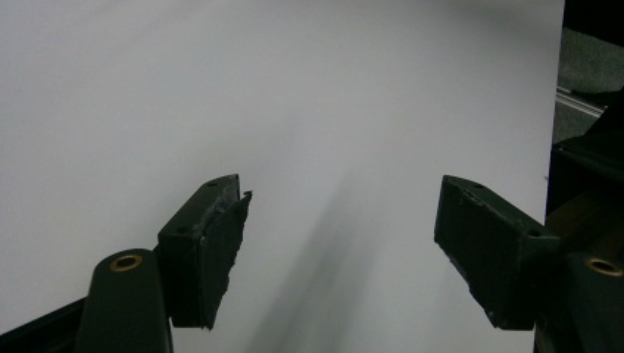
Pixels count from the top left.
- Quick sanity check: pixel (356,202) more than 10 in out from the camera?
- no
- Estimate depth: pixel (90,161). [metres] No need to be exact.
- 0.19 m
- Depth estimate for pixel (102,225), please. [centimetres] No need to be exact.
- 17 cm
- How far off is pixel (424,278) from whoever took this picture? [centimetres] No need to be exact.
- 17 cm
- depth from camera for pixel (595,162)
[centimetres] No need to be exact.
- 34 cm
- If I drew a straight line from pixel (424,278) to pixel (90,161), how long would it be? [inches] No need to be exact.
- 8 in
